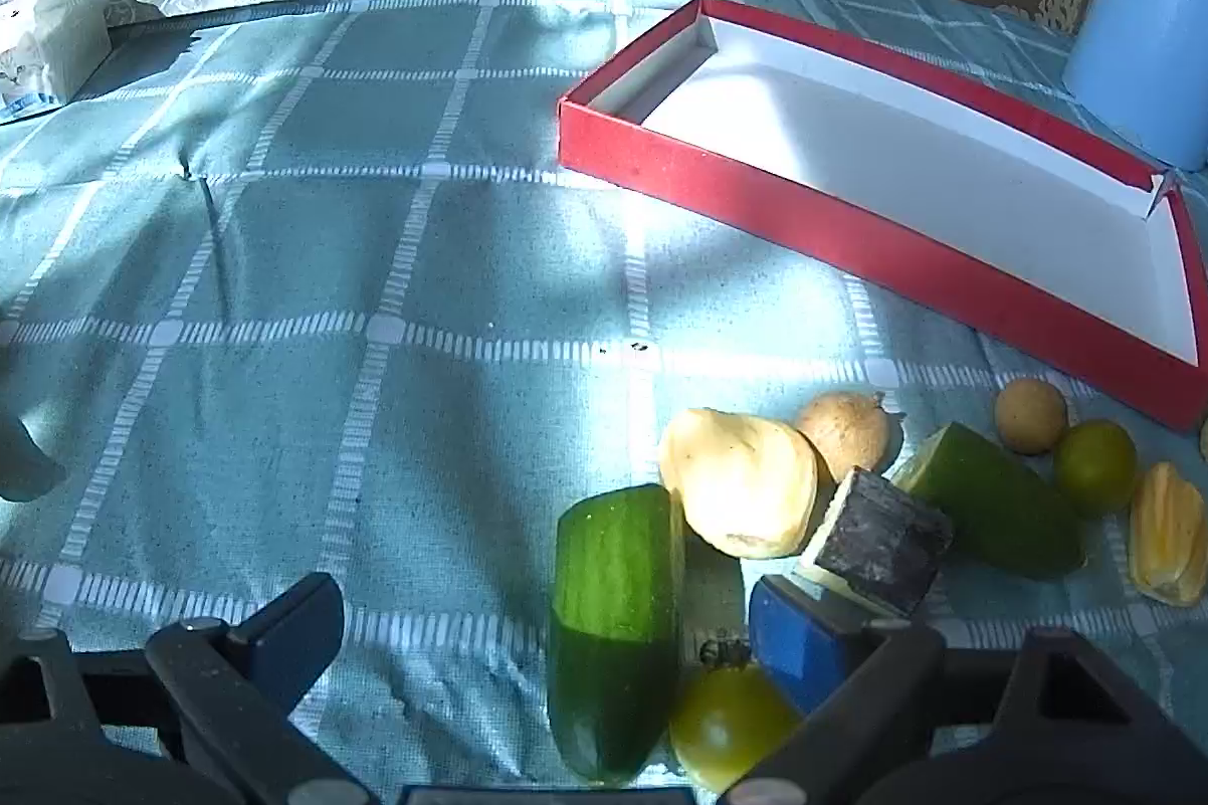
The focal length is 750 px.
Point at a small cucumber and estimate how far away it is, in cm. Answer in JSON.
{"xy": [619, 546], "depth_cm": 17.5}
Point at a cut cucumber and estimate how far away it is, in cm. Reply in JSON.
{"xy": [1015, 524], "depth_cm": 19.0}
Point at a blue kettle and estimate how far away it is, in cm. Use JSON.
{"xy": [1150, 92], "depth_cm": 39.2}
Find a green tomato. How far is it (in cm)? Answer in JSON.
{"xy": [731, 719], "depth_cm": 15.1}
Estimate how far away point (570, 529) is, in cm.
18.3
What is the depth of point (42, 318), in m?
0.26
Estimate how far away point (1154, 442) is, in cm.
23.9
